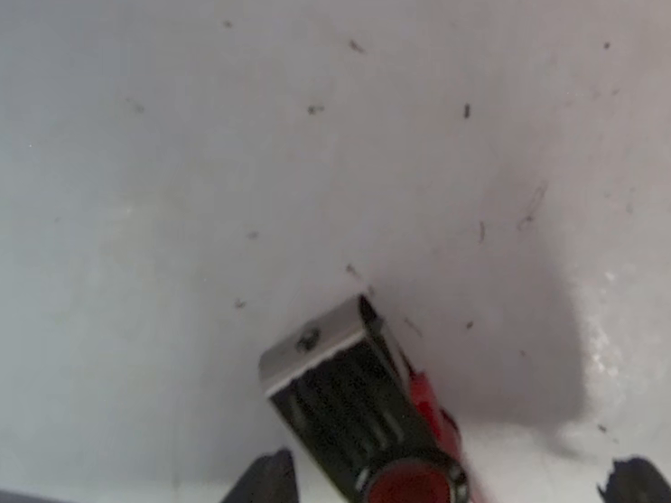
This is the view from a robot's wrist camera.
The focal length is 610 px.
I'm wondering how far the surface at <549, 236> is from the surface at <436, 49>. A string stretched from the surface at <436, 49> to the surface at <549, 236> would measure 3.3 centimeters.
From the camera, how far is the surface at <16, 279>? The distance from the camera to the surface at <16, 279> comes out to 9.9 centimeters.
The surface at <245, 390> from the surface at <23, 377>, distance? The vector from the surface at <245, 390> to the surface at <23, 377> has a length of 3.2 centimeters.
distance camera the surface at <288, 274> From the lens, the surface at <288, 274> is about 9.6 centimeters away.
Depth of the surface at <245, 390> from the viewer? The surface at <245, 390> lies at roughly 10.5 centimeters from the camera.
Camera-to-surface at <654, 107> range? The distance between the lens and the surface at <654, 107> is 8.1 centimeters.
Check which of the surface at <23, 377> and the surface at <436, 49> is farther from the camera. For the surface at <23, 377> versus the surface at <436, 49>, the deeper object is the surface at <23, 377>.
